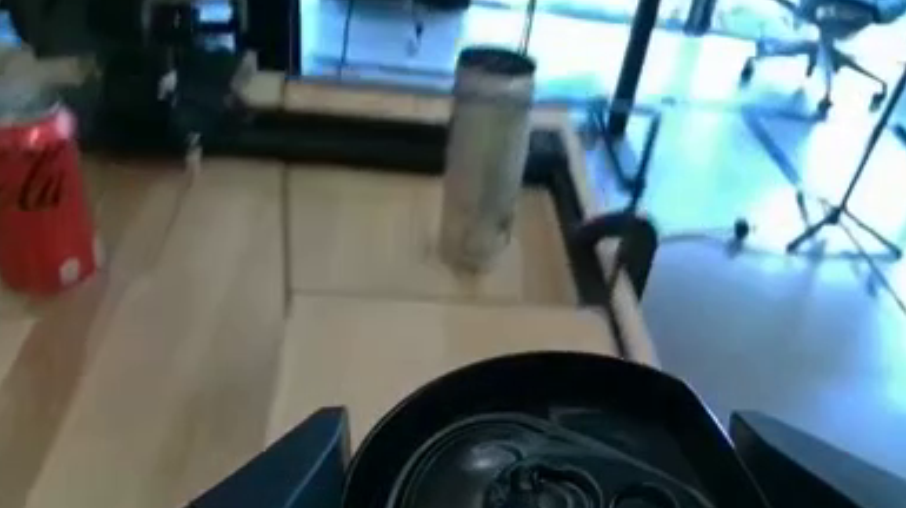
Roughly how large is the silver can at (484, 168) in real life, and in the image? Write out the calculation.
Real span ≈ 16.1 cm
Opposite edges: (473, 268), (499, 51)
Span in the image = √((499 − 473)² + (268 − 51)²) = 219 px
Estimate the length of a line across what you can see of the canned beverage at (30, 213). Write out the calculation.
Real span ≈ 12.8 cm
Opposite edges: (5, 86), (46, 291)
Span in the image = √((46 − 5)² + (291 − 86)²) = 209 px
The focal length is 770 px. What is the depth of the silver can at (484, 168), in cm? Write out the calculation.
Distance from the camera = focal length × real span / span in the image = 770 × 16.1 / 219 = 56.6 cm
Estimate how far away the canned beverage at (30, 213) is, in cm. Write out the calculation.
Distance from the camera = focal length × real span / span in the image = 770 × 12.8 / 209 = 47.2 cm
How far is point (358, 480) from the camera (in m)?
0.097
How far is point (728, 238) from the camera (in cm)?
240.8
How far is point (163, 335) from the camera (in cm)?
48.7
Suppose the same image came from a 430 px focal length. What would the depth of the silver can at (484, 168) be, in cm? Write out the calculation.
Distance from the camera = focal length × real span / span in the image = 430 × 16.1 / 219 = 31.6 cm
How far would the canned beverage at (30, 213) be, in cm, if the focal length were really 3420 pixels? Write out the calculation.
Distance from the camera = focal length × real span / span in the image = 3420 × 12.8 / 209 = 209.5 cm
